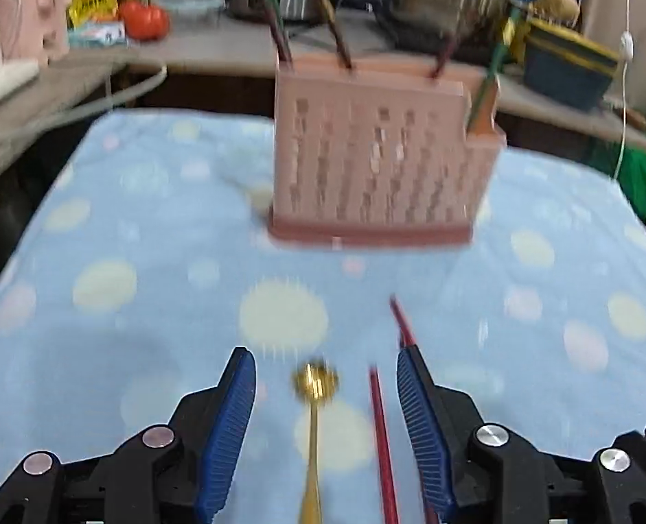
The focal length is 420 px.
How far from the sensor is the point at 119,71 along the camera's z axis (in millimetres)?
624

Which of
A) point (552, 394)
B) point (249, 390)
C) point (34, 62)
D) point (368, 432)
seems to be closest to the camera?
point (249, 390)

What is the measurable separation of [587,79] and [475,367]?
2.353ft

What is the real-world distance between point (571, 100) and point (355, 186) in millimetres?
681

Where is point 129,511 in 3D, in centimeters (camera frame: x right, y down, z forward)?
(-3.2, 4.2, 5.6)

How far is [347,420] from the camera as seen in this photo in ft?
0.78

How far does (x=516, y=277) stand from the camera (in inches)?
13.63

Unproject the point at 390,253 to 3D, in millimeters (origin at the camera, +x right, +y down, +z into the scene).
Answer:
(57, -7, 354)

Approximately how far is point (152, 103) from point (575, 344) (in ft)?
2.59

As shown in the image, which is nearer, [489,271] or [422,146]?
[422,146]

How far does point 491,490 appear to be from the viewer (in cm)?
6.5

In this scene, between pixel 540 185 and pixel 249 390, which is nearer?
pixel 249 390

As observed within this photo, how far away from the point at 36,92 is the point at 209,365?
447mm

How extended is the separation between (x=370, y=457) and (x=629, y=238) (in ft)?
1.40

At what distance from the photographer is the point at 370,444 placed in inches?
8.96

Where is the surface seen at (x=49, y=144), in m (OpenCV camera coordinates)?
(-0.419, -0.175, 0.528)

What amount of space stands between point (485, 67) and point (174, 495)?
3.153ft

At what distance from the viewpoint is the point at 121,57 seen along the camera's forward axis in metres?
0.53

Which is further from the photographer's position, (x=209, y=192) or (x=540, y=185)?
(x=540, y=185)

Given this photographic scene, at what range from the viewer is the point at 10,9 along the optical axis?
0.40 m

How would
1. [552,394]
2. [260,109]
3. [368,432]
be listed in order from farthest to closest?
[260,109], [552,394], [368,432]

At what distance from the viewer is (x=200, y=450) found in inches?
2.99

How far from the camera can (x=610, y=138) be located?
68.0 centimetres
